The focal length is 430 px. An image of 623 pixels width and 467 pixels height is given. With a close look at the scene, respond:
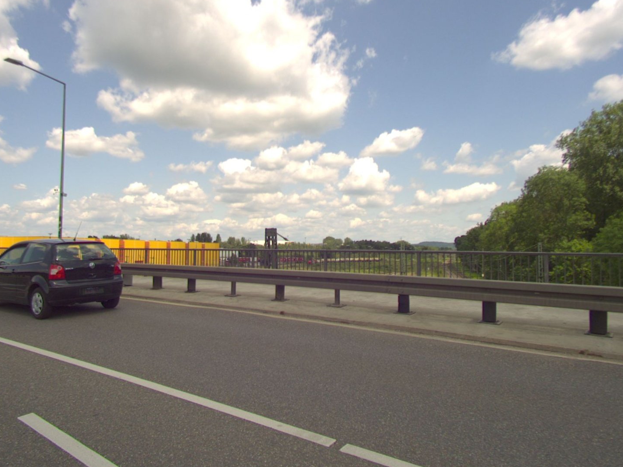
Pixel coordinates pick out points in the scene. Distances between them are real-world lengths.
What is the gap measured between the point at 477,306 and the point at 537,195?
78732 millimetres

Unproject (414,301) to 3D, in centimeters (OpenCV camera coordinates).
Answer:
(204, 132, 897)

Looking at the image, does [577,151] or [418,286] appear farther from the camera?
[577,151]

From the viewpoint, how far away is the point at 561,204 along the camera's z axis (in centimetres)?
7658

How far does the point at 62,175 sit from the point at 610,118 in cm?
8478

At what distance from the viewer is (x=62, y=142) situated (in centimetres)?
1860

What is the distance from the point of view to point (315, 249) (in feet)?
38.3

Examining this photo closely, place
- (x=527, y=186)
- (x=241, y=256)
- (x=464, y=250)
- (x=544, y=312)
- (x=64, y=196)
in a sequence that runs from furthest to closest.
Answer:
(x=527, y=186), (x=64, y=196), (x=241, y=256), (x=464, y=250), (x=544, y=312)

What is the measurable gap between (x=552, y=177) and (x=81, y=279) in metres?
78.6

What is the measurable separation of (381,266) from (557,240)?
80826mm

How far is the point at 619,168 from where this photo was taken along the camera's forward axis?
75.7m

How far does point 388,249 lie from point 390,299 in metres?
1.63

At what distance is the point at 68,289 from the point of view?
718cm

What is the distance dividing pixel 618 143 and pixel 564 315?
272 ft

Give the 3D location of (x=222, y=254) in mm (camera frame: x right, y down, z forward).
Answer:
(-2820, 635, 13388)

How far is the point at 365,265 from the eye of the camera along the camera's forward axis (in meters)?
11.0

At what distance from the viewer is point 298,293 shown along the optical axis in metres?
10.0

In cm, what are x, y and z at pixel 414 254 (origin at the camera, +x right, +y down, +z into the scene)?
(236, 48, 1041)

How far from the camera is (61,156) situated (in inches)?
735

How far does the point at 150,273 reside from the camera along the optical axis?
7968mm

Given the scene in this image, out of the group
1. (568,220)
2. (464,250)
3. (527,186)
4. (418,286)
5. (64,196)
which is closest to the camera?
(418,286)

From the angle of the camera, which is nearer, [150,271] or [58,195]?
[150,271]
